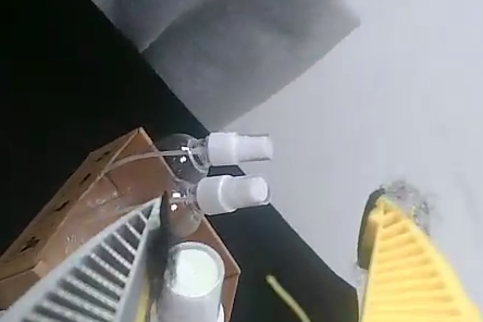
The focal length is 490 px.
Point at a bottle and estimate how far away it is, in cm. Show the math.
Position in the image: (220, 149)
Endpoints: (165, 159), (272, 153)
Apparent size = sqrt((272 - 165)^2 + (159 - 153)^2) = 107 px
Real size: about 7.3 cm
Depth = focal length * real size / apparent size = 490 * 7.3 / 107 = 33.4 cm
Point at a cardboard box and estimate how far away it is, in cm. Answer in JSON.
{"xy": [109, 196], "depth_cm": 36.6}
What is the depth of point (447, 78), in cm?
85.7
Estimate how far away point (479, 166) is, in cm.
79.2
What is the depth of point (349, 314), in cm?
73.6
